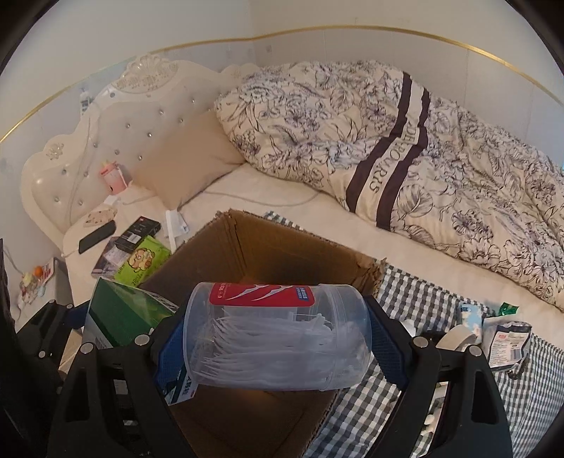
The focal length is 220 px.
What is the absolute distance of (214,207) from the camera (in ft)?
1.88

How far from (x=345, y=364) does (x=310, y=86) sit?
2.555 ft

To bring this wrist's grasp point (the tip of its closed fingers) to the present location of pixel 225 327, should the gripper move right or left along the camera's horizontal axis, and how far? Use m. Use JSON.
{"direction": "left", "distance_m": 0.025}

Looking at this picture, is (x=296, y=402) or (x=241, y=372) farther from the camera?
(x=296, y=402)

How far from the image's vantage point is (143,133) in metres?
0.77

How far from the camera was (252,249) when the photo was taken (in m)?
0.33

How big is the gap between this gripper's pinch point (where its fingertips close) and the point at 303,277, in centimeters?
17.3

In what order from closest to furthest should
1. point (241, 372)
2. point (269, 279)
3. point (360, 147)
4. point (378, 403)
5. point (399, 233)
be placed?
1. point (241, 372)
2. point (378, 403)
3. point (269, 279)
4. point (399, 233)
5. point (360, 147)

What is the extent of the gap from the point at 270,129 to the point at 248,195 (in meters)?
0.22

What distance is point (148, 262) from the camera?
40.5cm

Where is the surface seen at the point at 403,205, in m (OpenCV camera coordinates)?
(0.268, -0.068, 0.423)

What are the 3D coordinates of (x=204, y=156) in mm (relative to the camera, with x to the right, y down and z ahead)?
(-255, -267, 661)

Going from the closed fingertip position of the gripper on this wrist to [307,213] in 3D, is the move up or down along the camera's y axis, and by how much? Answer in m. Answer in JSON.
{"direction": "up", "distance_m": 0.093}

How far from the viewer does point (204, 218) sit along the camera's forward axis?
0.54 metres

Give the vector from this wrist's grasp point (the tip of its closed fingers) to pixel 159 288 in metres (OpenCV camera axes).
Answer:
(-0.147, 0.025, 0.097)

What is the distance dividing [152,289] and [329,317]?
215 mm

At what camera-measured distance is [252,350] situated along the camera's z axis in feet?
0.28

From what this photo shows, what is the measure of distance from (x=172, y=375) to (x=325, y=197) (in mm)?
551

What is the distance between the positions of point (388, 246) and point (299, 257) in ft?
0.83

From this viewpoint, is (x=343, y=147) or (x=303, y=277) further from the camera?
(x=343, y=147)

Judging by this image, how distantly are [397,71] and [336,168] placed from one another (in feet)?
1.72

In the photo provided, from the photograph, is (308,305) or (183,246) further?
(183,246)

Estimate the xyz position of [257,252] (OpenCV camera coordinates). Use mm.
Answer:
(-37, 23, 324)

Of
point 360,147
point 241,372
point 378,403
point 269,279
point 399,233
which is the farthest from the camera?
point 360,147

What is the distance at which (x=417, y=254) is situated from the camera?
0.40m

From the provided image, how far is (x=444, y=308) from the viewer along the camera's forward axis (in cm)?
29.3

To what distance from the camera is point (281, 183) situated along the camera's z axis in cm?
63.2
